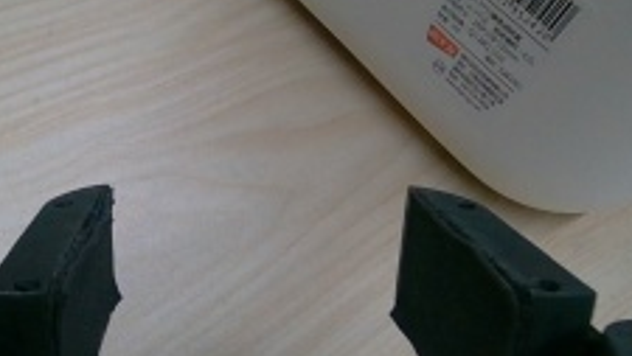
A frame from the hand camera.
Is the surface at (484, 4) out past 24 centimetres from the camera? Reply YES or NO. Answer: NO.
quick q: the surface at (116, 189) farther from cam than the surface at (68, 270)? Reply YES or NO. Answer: YES.
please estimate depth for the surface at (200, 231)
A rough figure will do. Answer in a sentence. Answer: The camera is 15 centimetres from the surface at (200, 231).
